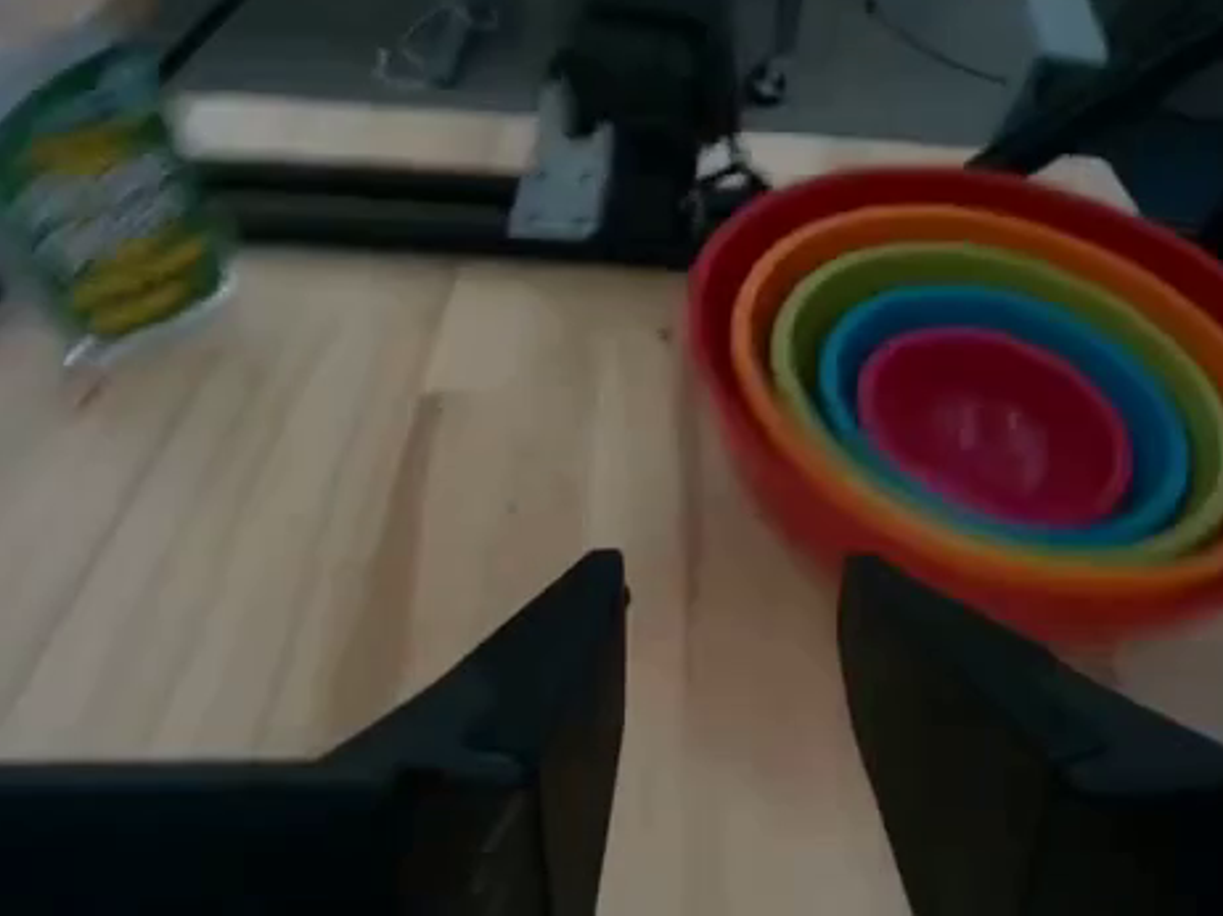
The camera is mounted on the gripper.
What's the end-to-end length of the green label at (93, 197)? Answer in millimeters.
119 millimeters.
